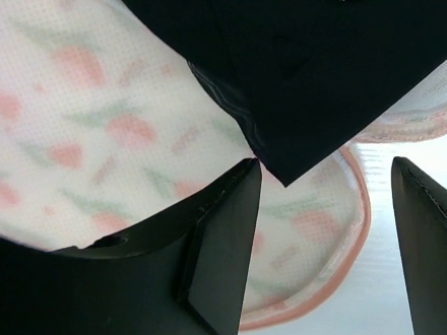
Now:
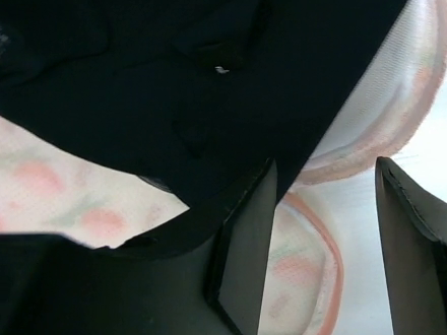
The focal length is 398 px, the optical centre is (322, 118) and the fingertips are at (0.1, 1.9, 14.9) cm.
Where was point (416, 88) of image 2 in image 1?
out of view
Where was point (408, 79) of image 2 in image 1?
out of view
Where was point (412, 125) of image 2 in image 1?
out of view
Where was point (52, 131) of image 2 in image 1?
[150, 11]
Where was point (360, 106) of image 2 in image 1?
out of view
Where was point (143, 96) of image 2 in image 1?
[255, 1]
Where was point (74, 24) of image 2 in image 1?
out of view
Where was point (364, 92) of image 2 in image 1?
out of view
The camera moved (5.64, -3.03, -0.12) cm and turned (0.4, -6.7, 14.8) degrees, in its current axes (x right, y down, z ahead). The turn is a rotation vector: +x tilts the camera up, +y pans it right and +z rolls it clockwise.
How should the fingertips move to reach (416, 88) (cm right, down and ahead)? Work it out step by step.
Same point in image 1: out of view, so can't triangulate
Depth: about 17.1 cm
Right of the camera = (x - centre x) * depth / focal length = (416 - 322) * 17.1 / 398 = 4.0 cm
Down from the camera = (y - centre y) * depth / focal length = (88 - 118) * 17.1 / 398 = -1.3 cm
From the fingertips = (right, down, depth) - fingertips = (4.0, -1.3, 17.1) - (0.1, 1.9, 14.9) = (3.9, -3.2, 2.2) cm
Would the fingertips close on that exact spot? no
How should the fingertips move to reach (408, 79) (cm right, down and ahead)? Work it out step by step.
Same point in image 1: out of view, so can't triangulate
Depth: about 17.0 cm
Right of the camera = (x - centre x) * depth / focal length = (408 - 322) * 17.0 / 398 = 3.7 cm
Down from the camera = (y - centre y) * depth / focal length = (79 - 118) * 17.0 / 398 = -1.7 cm
From the fingertips = (right, down, depth) - fingertips = (3.7, -1.7, 17.0) - (0.1, 1.9, 14.9) = (3.6, -3.6, 2.1) cm
Would the fingertips close on that exact spot? no
